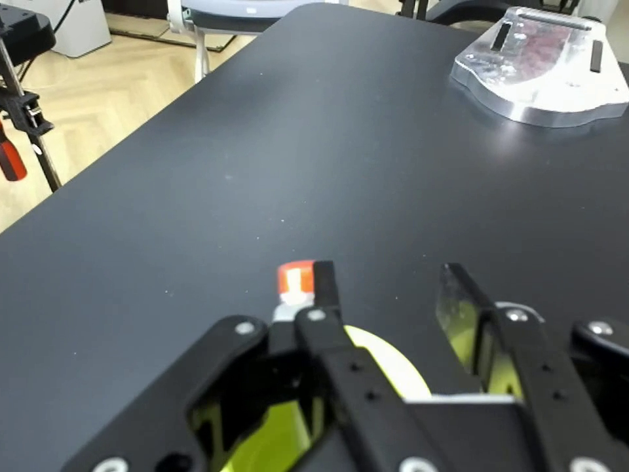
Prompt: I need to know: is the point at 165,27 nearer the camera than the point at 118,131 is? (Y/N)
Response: N

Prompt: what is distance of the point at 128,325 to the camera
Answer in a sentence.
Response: Measured from the camera, the point at 128,325 is 0.31 m away.

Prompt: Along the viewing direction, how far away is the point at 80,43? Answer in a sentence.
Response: The point at 80,43 has a depth from the camera of 2.11 m.

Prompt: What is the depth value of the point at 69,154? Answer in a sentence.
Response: Relative to the camera, the point at 69,154 sits at a depth of 1.64 m.

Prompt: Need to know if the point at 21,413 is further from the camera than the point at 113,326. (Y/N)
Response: N

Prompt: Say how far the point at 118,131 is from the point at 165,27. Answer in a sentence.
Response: The distance of the point at 118,131 from the point at 165,27 is about 0.91 m.

